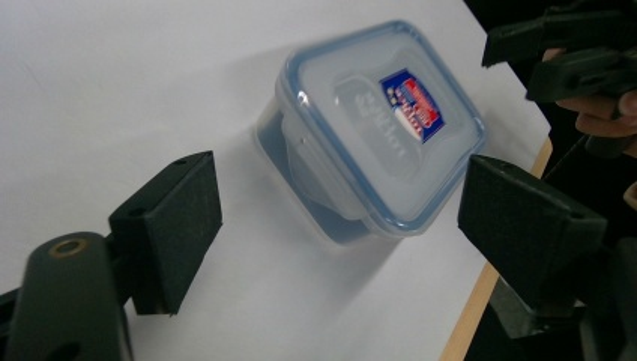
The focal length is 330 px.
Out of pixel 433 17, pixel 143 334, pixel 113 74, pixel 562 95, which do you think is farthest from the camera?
pixel 433 17

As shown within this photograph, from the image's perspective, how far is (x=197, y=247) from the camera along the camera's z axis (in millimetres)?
90

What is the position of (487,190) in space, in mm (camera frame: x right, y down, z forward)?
(47, 3, 91)

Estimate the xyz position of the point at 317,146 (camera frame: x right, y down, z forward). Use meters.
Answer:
(0.000, -0.013, 0.129)

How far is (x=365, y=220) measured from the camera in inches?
5.34

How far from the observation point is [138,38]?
0.152 m

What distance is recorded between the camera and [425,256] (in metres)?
0.203

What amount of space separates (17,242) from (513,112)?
43.4 cm

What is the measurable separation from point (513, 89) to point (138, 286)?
1.502 ft

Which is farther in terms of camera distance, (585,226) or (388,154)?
(388,154)

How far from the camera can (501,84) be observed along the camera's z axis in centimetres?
38.6

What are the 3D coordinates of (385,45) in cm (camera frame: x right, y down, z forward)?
(3.5, -7.1, 17.1)

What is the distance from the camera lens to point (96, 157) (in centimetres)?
12.3

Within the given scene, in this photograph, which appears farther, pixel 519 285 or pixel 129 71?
pixel 129 71

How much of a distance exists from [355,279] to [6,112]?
158 mm

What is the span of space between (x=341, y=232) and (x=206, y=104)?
0.092 metres

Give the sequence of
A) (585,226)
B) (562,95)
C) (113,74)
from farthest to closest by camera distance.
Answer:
(562,95)
(113,74)
(585,226)

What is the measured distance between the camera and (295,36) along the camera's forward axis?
0.700ft

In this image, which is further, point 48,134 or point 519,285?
point 48,134

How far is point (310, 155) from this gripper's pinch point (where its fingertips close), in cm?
3.1

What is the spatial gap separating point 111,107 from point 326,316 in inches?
5.11

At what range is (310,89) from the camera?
13.0cm

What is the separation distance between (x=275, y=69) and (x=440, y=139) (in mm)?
102

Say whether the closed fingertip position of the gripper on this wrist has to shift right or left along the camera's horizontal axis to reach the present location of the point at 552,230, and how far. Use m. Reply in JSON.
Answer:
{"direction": "right", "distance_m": 0.047}

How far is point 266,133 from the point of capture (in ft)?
0.526

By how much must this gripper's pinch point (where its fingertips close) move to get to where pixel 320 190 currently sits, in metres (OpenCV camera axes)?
(-0.004, 0.009, 0.042)

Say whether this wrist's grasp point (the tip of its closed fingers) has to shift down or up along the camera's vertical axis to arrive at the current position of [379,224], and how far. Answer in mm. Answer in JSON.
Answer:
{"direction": "down", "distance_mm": 22}
